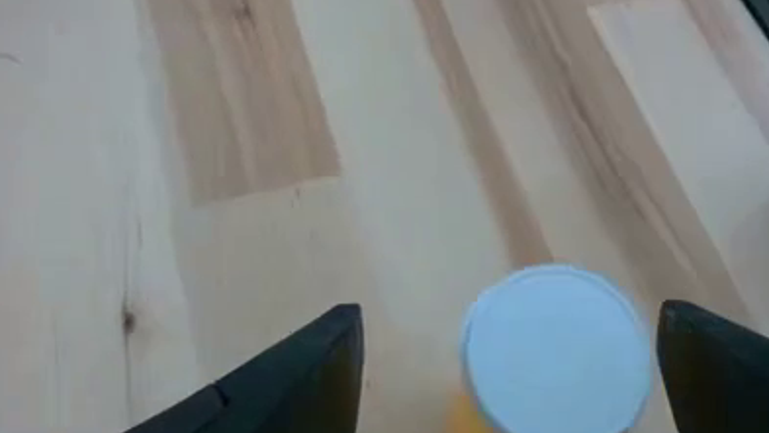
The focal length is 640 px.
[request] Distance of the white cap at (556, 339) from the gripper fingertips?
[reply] The fingertips are 2.3 centimetres from the white cap at (556, 339).
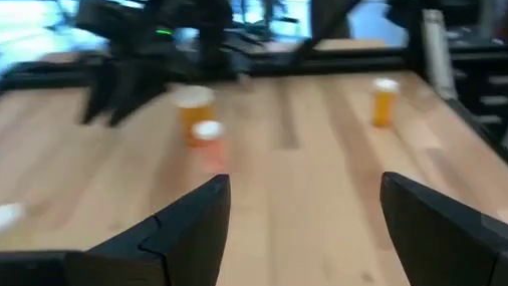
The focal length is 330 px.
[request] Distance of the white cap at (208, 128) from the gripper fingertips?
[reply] The fingertips are 24.1 centimetres from the white cap at (208, 128).
